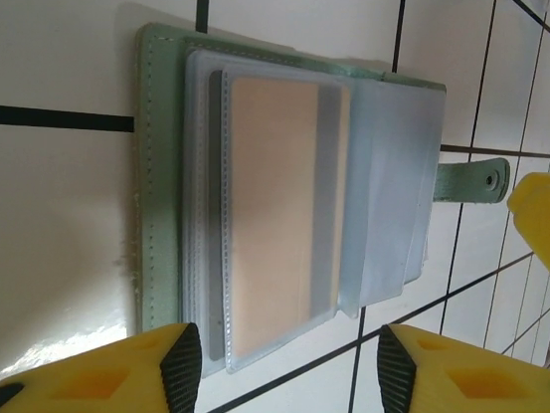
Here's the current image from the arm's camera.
Operator: What is the depth value of point [11, 148]?
Robot: 8.6 centimeters
Operator: What is the depth value of point [154, 114]?
Robot: 10.2 centimeters
Operator: What is the depth value of point [328, 57]?
Robot: 14.6 centimeters
Operator: What is the depth value of point [97, 293]?
Robot: 10.6 centimeters
Operator: What is the depth value of point [53, 191]?
Robot: 9.3 centimeters
Operator: What is the depth value of point [74, 393]?
Robot: 6.8 centimeters
Operator: How far is point [334, 162] from me, looking through this camera?
Robot: 14.2 centimeters
Operator: What is the true 3D distance from point [11, 148] to point [334, 162]?
Robot: 9.7 centimeters
